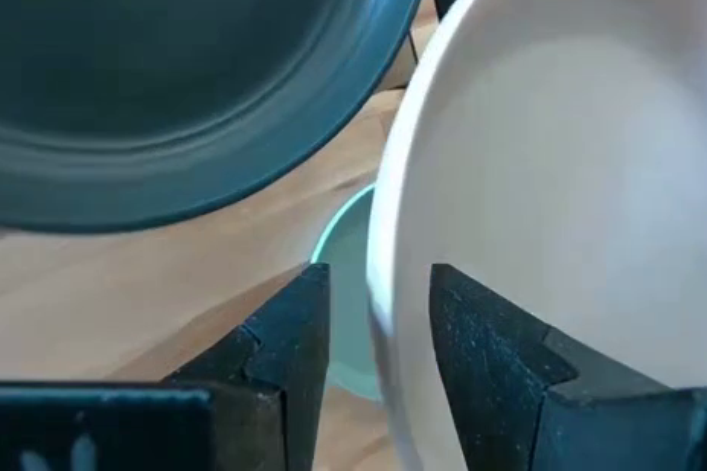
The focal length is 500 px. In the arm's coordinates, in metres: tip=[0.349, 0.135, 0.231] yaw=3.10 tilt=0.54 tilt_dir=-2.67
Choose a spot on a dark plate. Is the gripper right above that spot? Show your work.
Dark plate: at (110, 60)
Going straight down, the gripper lands at: (386, 286)
Gap right in the image ≈ -0.052 m
Gap up in the image ≈ 0.056 m
Image right, in the arm's axes = (cos(yaw), sin(yaw)) = (cos(3.10), sin(3.10)) = (-0.999, 0.042)
Image up, in the arm's axes = (-sin(yaw), cos(yaw)) = (-0.042, -0.999)
Move = gap right × image right + gap up × image up = -0.052 × (-0.999, 0.042) + 0.056 × (-0.042, -0.999) = (0.050, -0.058) m
Goal = tip + move = (0.349, 0.135) + (0.050, -0.058) = (0.399, 0.077) m
Distance to move = √(0.050² + (-0.058)²) = 0.077 m
Lined up (within 0.02 m)? 0.077 ≥ 0.02, so no
